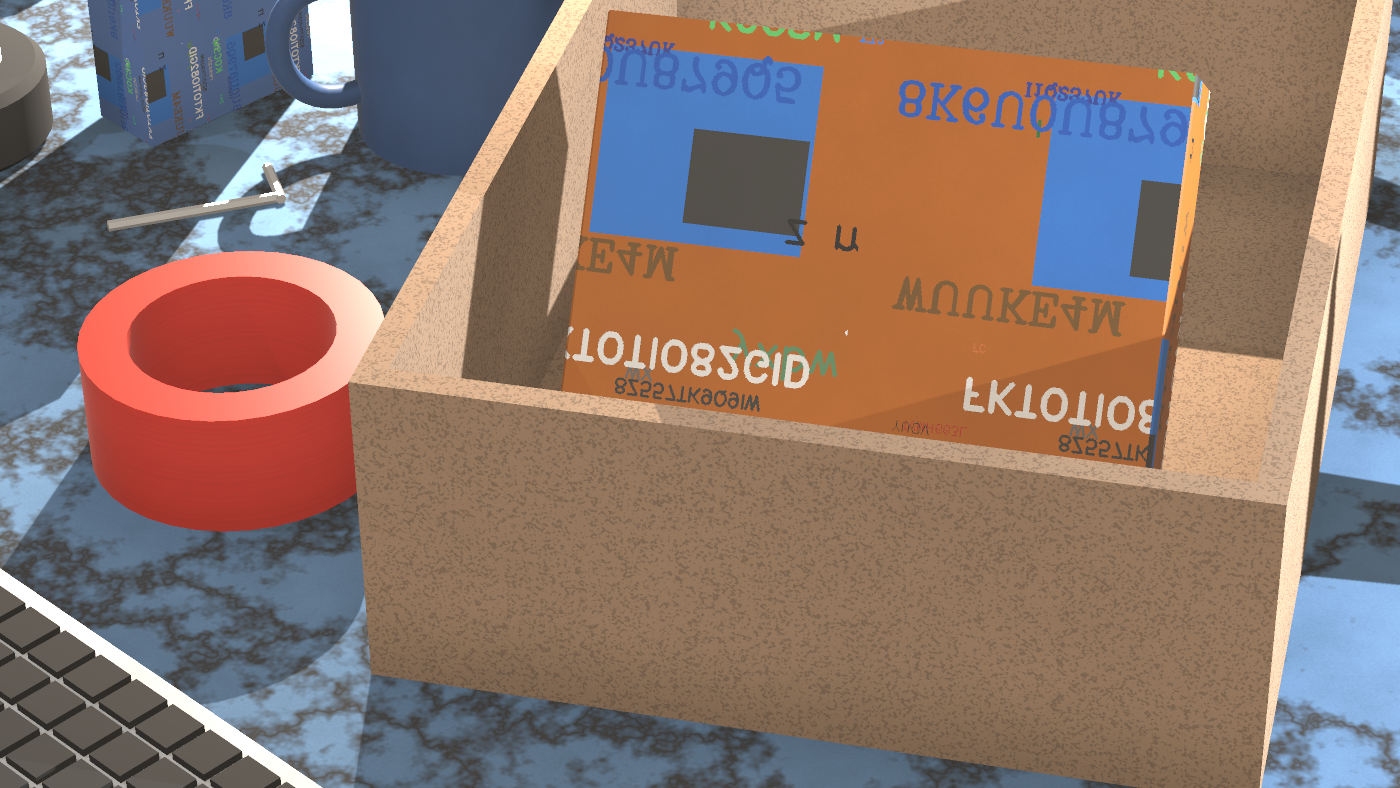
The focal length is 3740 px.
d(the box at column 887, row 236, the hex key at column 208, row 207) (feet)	1.2
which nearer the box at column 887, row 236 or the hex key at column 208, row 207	box
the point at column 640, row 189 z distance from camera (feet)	4.2
